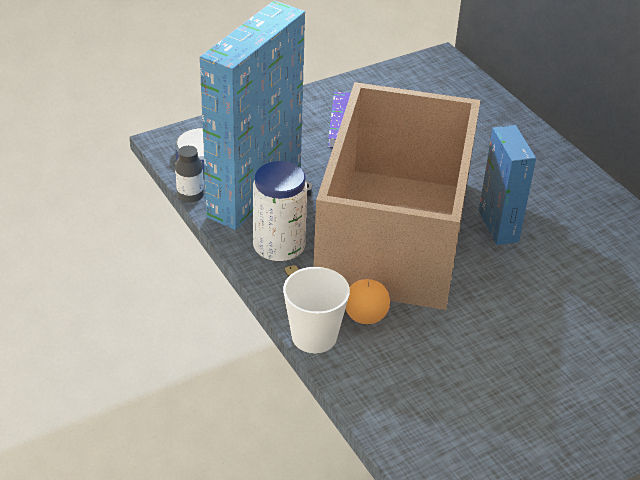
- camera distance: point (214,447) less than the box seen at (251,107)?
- no
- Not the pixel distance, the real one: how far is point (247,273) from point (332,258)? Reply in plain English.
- Roughly 0.14 meters in a straight line.
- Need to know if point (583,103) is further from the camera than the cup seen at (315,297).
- yes
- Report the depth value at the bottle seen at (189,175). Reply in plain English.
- The depth is 1.77 meters.
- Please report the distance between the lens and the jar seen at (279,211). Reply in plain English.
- Roughly 1.63 meters.
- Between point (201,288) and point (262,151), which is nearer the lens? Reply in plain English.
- Point (262,151) is nearer.
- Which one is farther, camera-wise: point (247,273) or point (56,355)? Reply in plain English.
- Point (56,355) sits farther back.
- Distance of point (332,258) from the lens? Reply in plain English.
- It's 1.62 meters away.
